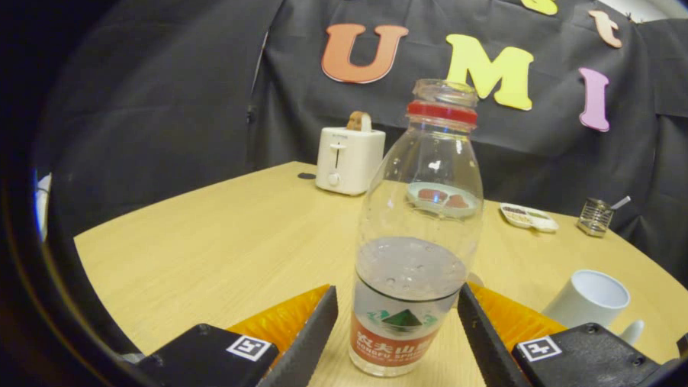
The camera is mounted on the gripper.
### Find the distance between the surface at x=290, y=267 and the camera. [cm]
About 29.4 centimetres from the camera.

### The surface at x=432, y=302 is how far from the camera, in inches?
Roughly 4.1 inches from the viewpoint.

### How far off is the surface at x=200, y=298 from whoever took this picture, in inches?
Its depth is about 8.4 inches.

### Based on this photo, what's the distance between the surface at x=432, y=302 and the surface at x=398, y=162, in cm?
Straight line: 7.8 centimetres.

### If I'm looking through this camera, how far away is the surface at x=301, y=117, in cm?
About 81.1 centimetres.

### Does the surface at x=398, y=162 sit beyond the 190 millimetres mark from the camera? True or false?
false

